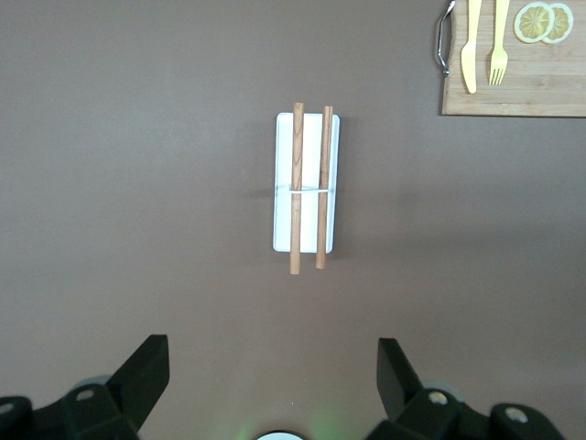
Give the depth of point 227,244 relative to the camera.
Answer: 0.648 m
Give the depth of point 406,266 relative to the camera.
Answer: 0.656 m
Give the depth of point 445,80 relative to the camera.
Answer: 0.590 m
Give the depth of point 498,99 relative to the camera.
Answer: 0.591 m
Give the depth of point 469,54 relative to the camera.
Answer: 0.573 m
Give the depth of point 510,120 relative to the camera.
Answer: 0.608 m
